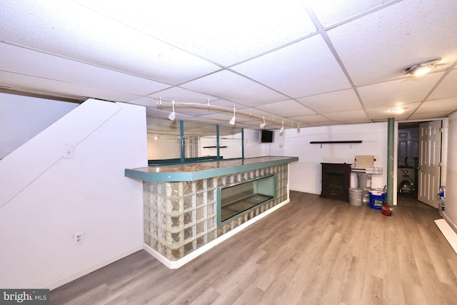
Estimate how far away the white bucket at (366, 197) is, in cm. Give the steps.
Edge pixels: (366, 189), (365, 204)
Actual size ≈ 37.5 cm
Size in pixels = √((366 − 365)² + (204 − 189)²) = 15 px
Focal length ≈ 180 px
Depth = focal length × actual size / size in pixels = 180 × 37.5 / 15 = 450.0 cm
